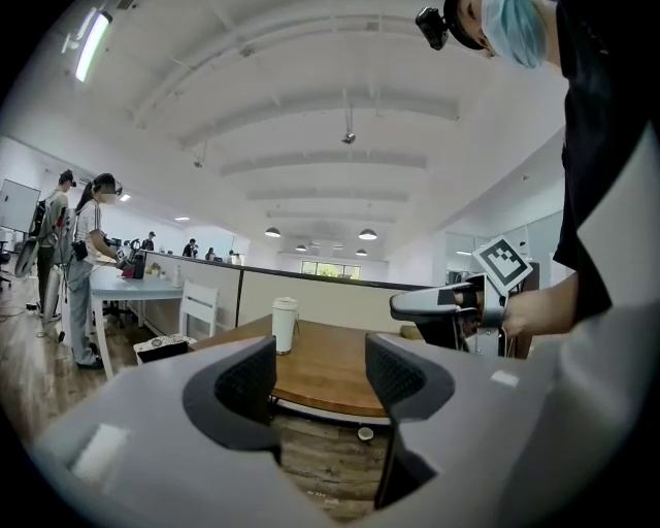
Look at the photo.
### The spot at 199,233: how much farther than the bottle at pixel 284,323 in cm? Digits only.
374

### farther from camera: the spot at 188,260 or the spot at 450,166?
spot at 450,166

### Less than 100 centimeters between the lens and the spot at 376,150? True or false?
False

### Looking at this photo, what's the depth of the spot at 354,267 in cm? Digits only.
655

